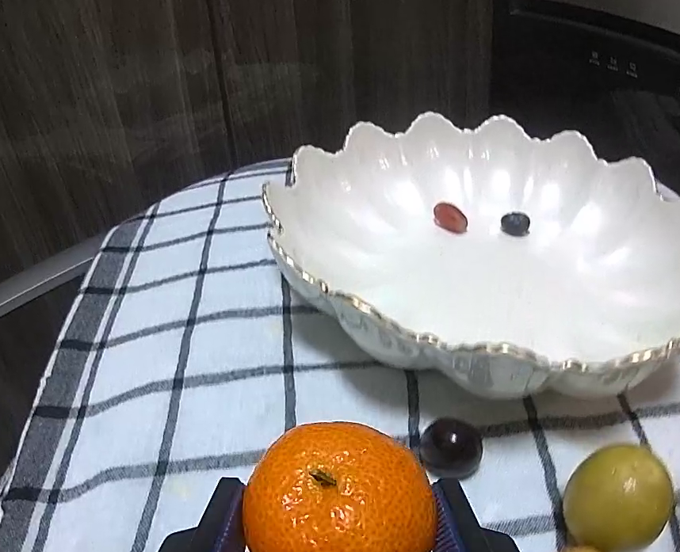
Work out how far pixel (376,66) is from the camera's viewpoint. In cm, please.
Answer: It's about 61.3 cm away.
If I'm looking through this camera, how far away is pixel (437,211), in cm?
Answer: It's 35.8 cm away.
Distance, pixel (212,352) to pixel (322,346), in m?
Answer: Best guess: 0.063 m.
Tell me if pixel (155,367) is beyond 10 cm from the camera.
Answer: yes
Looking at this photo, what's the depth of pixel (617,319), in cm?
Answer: I'd estimate 26.6 cm.
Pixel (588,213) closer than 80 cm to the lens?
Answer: yes
